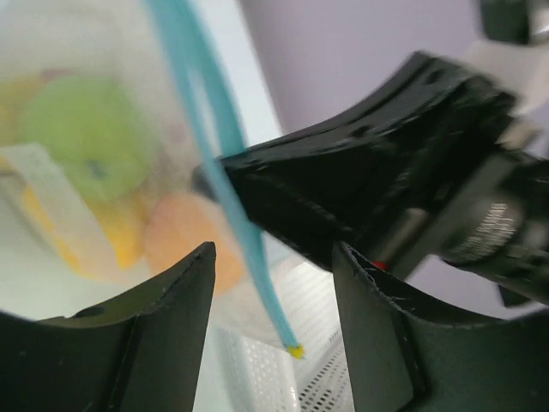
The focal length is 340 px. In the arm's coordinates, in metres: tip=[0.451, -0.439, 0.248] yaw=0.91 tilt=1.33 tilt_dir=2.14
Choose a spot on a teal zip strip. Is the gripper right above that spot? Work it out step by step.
Teal zip strip: pixel (190, 53)
Spot straight below the gripper: (57, 276)
Gap right in the picture ≈ -0.053 m (measured in the arm's xy plane; from this camera angle, the point appears right of the landing spot)
Gap up in the picture ≈ 0.068 m
Picture right, in the arm's axes = (cos(yaw), sin(yaw)) = (cos(0.91), sin(0.91)) = (0.614, 0.790)
Picture up, in the arm's axes = (-sin(yaw), cos(yaw)) = (-0.790, 0.614)
Move = gap right * picture right + gap up * picture up = -0.053 * (0.614, 0.790) + 0.068 * (-0.790, 0.614) = (-0.086, 0.000) m
Goal = tip + move = (0.451, -0.439) + (-0.086, 0.000) = (0.365, -0.439) m
Distance to move = sqrt((-0.086)^2 + 0.000^2) = 0.086 m
Lined up (within 0.02 m)? 0.086 >= 0.02, so no
